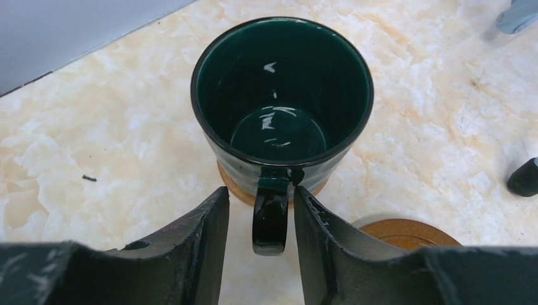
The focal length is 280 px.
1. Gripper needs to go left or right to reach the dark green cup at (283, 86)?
Right.
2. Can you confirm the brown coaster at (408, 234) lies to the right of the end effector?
Yes.
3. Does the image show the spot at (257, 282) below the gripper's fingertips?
Yes.
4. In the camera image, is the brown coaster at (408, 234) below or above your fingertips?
Below.
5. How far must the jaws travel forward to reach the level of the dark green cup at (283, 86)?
66 millimeters.
